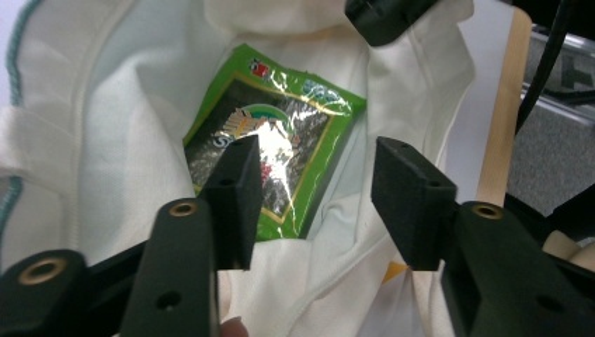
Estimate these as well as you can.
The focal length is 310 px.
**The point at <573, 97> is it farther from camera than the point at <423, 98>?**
Yes.

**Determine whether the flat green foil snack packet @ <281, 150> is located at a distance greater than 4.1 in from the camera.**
Yes.

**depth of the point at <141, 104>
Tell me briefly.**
About 5.8 in from the camera.

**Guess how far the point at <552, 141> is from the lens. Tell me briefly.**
Maybe 41.2 in.

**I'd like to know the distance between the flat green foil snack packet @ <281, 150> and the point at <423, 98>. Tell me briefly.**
Best guess: 4.3 in.

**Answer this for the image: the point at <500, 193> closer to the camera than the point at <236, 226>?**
No.

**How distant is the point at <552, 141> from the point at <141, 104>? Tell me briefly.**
My estimate is 51.8 in.

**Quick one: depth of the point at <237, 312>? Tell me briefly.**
5.6 in, roughly.

